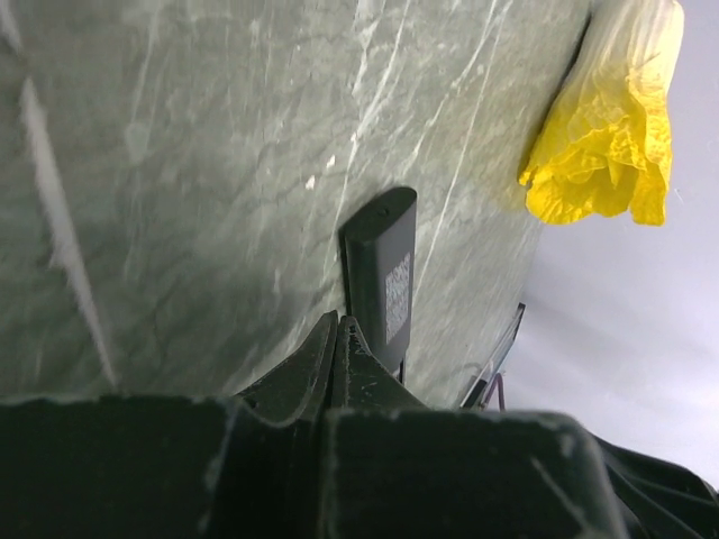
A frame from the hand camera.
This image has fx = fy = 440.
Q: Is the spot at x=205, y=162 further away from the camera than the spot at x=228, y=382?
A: No.
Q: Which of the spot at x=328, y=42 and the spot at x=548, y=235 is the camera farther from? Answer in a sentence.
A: For the spot at x=328, y=42 versus the spot at x=548, y=235, the deeper object is the spot at x=548, y=235.
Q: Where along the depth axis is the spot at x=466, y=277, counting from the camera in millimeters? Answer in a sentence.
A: The spot at x=466, y=277 appears at a camera distance of 340 millimeters.
